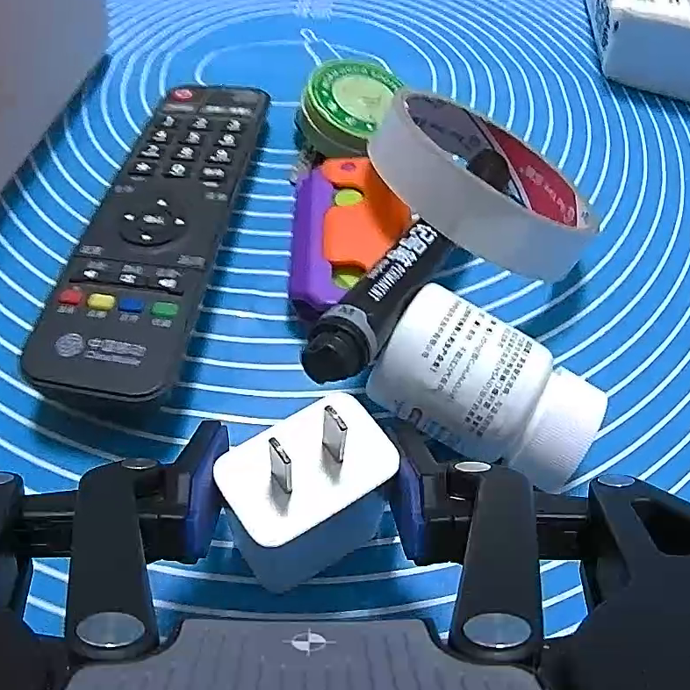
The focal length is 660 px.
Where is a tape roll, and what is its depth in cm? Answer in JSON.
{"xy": [477, 191], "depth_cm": 18.6}
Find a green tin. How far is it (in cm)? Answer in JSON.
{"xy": [347, 99], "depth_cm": 25.6}
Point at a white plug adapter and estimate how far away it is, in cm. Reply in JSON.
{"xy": [306, 493], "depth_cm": 11.1}
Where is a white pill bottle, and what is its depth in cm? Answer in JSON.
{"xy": [487, 384], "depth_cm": 15.8}
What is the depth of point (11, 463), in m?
0.180
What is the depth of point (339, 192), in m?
0.230
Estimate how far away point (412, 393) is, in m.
0.163
